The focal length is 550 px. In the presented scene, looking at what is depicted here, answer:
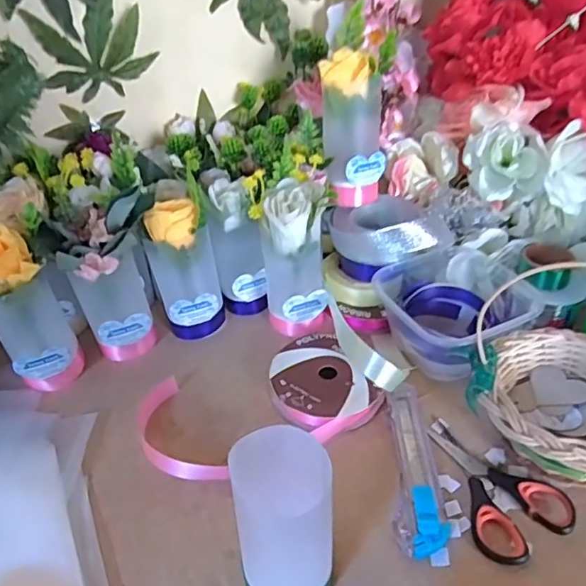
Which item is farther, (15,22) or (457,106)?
(457,106)

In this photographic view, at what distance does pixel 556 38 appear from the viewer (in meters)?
0.55

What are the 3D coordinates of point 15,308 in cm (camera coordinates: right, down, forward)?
(-22.2, 1.2, 44.4)

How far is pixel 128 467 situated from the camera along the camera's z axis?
417 mm

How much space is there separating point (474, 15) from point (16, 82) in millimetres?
410

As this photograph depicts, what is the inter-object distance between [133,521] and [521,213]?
0.45 metres

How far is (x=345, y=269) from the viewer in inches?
21.12

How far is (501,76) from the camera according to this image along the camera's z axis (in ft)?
1.72

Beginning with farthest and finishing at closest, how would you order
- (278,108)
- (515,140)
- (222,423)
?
1. (278,108)
2. (515,140)
3. (222,423)

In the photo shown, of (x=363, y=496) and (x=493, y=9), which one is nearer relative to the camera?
(x=363, y=496)

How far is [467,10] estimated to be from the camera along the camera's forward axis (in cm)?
52.9

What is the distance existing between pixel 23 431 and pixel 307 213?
288 mm

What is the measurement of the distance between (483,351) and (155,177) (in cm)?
33.6

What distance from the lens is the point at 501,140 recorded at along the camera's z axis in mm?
519

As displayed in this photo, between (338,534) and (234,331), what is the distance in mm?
225

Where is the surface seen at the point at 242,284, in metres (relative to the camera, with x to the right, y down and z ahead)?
(-0.048, -0.008, 0.535)

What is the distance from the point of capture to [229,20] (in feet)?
1.80

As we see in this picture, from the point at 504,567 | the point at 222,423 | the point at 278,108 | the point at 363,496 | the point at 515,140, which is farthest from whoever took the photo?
the point at 278,108

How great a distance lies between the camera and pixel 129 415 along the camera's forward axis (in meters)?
0.45

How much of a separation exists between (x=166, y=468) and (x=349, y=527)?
5.55 inches

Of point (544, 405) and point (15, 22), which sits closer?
point (544, 405)

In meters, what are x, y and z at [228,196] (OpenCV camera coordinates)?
(-0.058, -0.085, 0.492)

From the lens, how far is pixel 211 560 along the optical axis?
0.36 m
